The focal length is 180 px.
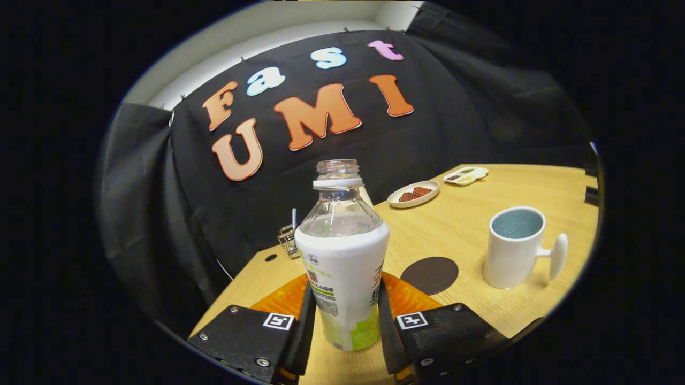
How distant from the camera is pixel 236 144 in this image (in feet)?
2.101

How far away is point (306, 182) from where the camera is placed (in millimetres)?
691

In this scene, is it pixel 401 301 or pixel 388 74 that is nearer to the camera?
pixel 401 301

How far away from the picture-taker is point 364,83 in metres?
0.632

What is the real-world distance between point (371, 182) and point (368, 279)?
2.080ft

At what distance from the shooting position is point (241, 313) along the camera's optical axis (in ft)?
0.198

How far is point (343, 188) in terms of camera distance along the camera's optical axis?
0.318 ft

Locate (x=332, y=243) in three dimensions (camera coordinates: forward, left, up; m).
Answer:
(0.085, 0.008, -0.025)

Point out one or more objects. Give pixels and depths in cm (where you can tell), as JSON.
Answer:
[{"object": "table", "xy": [471, 224], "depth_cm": 27.2}, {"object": "bottle", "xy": [342, 257], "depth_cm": 8.5}, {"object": "cup", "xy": [514, 251]}]

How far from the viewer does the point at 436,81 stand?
0.658m

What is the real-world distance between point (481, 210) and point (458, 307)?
32.7 cm

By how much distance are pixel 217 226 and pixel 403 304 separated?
89.1cm

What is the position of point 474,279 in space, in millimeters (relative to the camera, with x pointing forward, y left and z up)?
(156, -160, -116)

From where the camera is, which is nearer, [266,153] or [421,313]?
[421,313]

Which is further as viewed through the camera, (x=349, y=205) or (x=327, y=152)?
(x=327, y=152)

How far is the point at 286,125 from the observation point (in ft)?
2.090

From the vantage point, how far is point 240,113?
613mm

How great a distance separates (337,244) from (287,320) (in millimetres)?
55
